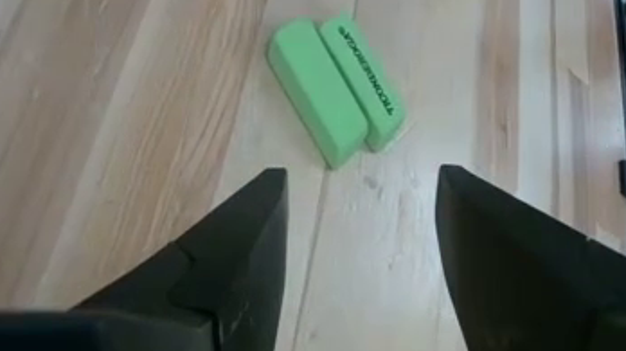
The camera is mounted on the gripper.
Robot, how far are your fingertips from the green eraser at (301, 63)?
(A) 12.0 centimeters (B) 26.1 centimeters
(A) 12.0 centimeters
